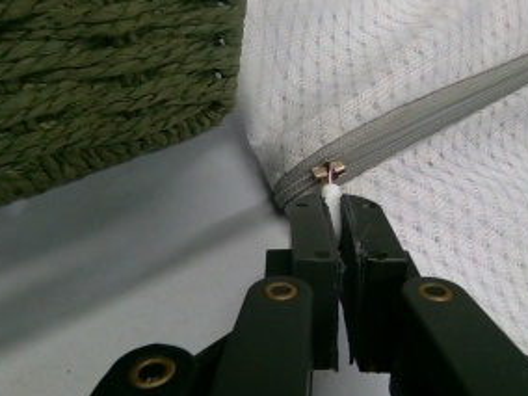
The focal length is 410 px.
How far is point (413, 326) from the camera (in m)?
0.064
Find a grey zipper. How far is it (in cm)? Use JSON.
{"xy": [413, 121], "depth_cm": 12.2}
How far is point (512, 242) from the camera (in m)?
0.121
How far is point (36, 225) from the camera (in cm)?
10.4
